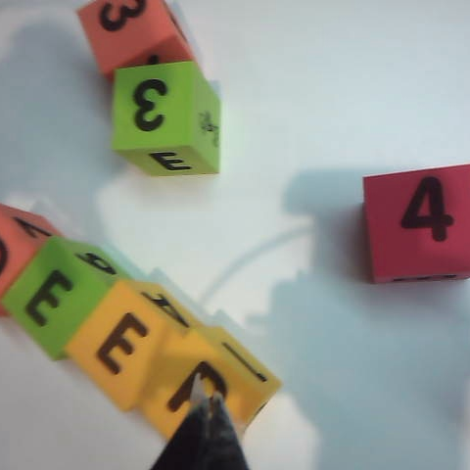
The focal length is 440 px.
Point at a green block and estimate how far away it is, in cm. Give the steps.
Pixel: (164, 105)
Opposite edges: (166, 64), (166, 174)
Span in pixels = 174 - 64 = 110 px
Real span: about 6.9 cm
Depth = focal length * real span / span in pixels = 440 * 6.9 / 110 = 27.6 cm
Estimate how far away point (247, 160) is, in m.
0.290
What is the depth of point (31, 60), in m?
0.347
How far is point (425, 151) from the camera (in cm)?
26.4
